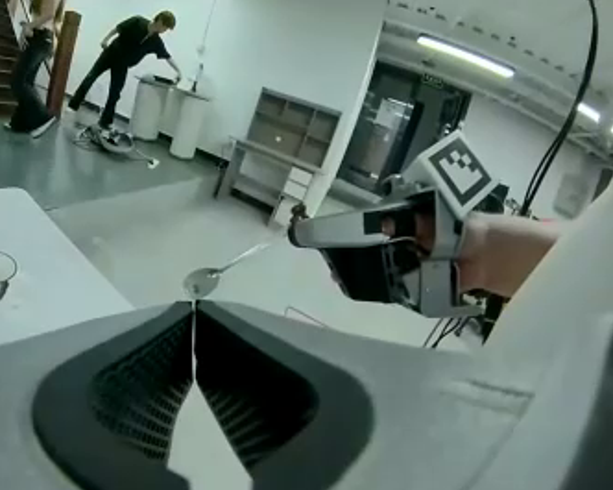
more remote of point 257,117 and point 423,110	point 423,110
relative depth point 231,34 wrt point 135,185	2.7 feet
depth reading for point 445,65	12.2 feet
point 220,245 camera distance	7.1 feet
